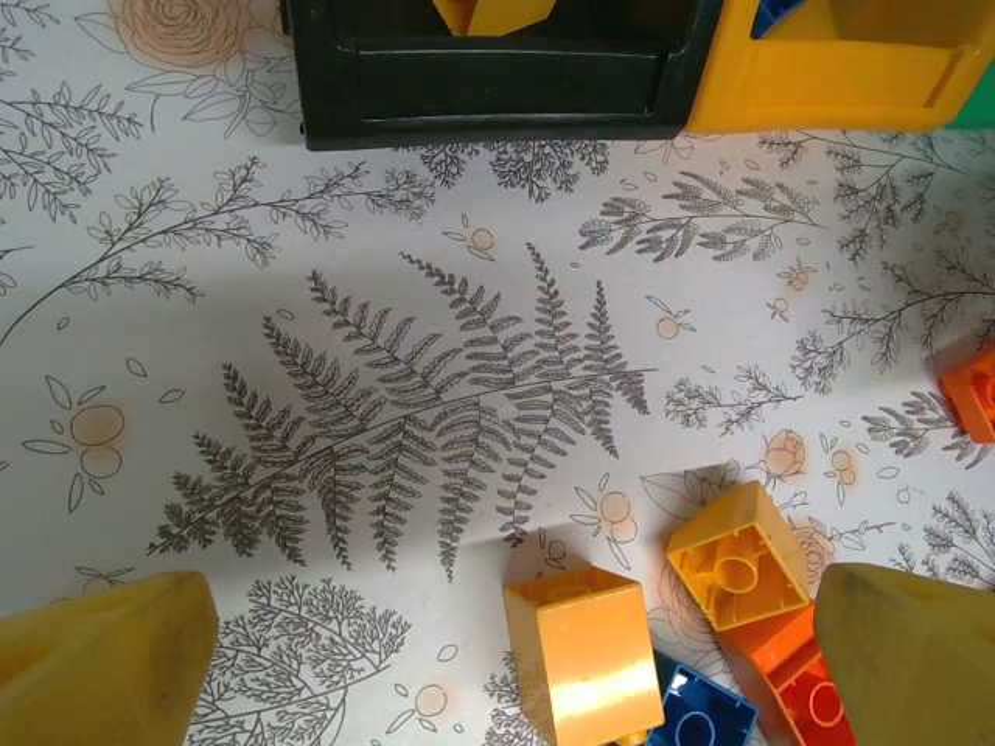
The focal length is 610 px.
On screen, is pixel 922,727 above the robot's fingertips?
no
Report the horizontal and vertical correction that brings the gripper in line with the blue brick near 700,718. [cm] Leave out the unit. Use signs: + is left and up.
(-5.7, -9.8)
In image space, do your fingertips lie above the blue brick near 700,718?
yes
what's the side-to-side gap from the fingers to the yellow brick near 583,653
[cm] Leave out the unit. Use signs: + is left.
-1.9
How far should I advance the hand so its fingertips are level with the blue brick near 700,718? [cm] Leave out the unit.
4.6
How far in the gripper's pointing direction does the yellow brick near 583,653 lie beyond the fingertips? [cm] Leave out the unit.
4.2
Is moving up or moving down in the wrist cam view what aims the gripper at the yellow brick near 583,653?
down
